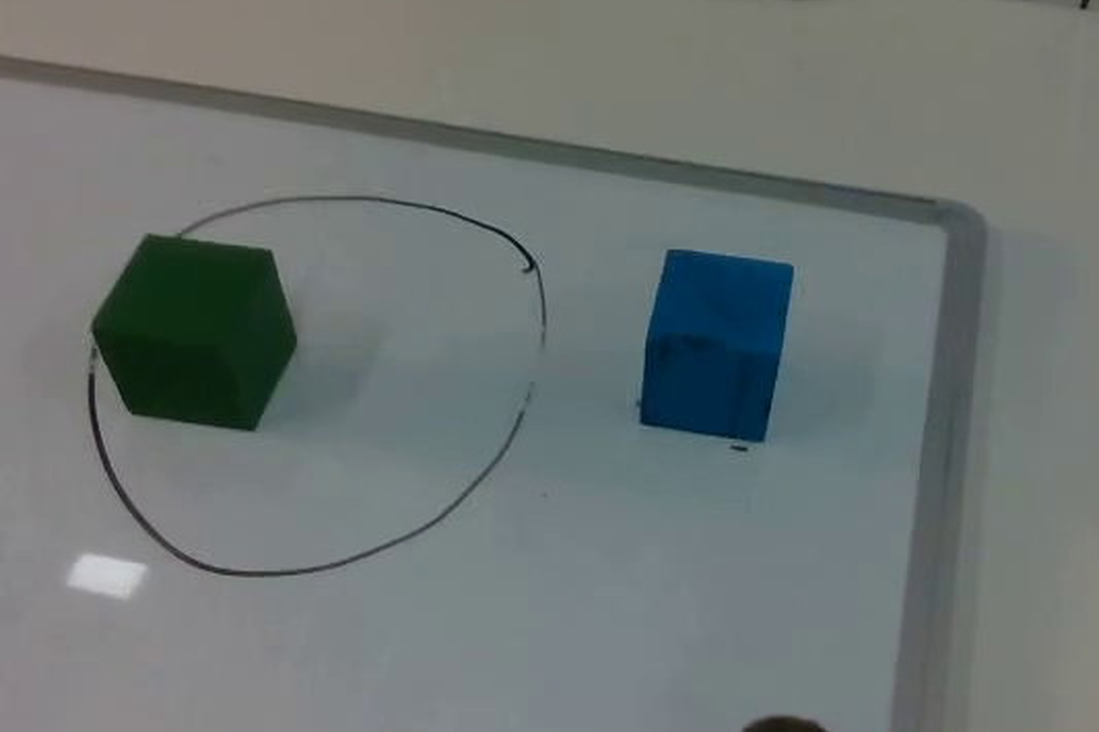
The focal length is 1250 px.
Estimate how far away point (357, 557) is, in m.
0.44
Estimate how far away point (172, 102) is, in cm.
60.6
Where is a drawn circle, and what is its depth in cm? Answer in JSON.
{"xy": [520, 256], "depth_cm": 54.5}
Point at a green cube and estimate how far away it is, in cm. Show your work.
Position in the image: (194, 337)
Endpoints: (96, 318), (294, 345)
Size in pixels = sqrt((294 - 96)^2 + (345 - 318)^2) = 200 px
Physical size ≈ 7.3 cm
Distance = focal length * physical size / size in pixels = 1250 * 7.3 / 200 = 45.6 cm
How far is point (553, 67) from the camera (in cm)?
64.4
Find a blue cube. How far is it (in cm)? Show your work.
Position in the image: (722, 306)
Endpoints: (700, 431), (728, 256)
Size in pixels = sqrt((728 - 700)^2 + (431 - 256)^2) = 177 px
Physical size ≈ 6.6 cm
Distance = focal length * physical size / size in pixels = 1250 * 6.6 / 177 = 46.6 cm
